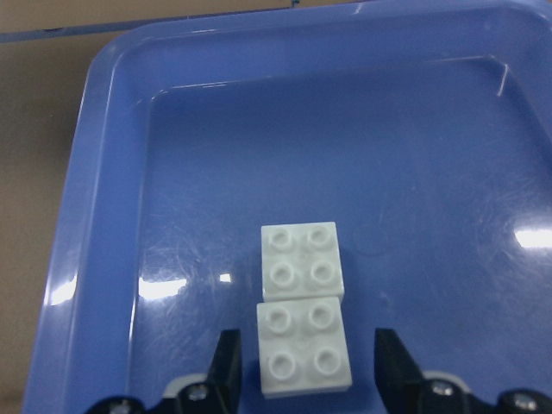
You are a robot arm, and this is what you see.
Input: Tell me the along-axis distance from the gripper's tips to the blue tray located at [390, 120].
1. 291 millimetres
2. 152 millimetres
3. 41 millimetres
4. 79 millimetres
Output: 4
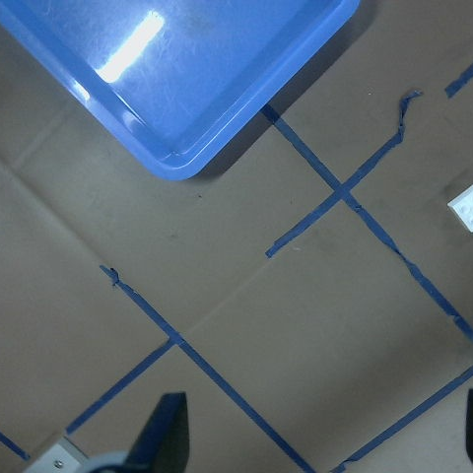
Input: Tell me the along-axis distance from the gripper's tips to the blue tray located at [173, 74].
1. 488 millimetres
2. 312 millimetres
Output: 2
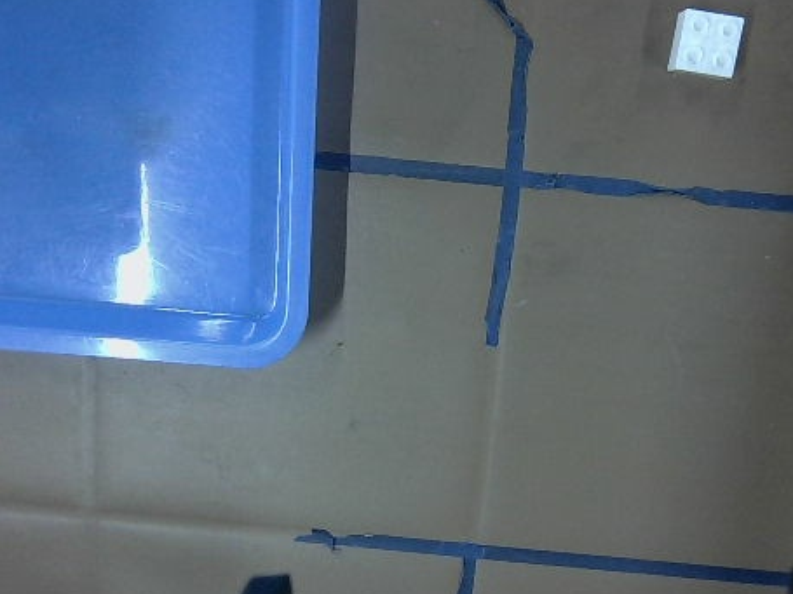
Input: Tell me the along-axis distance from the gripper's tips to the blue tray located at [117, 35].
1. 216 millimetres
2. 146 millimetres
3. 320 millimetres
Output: 3
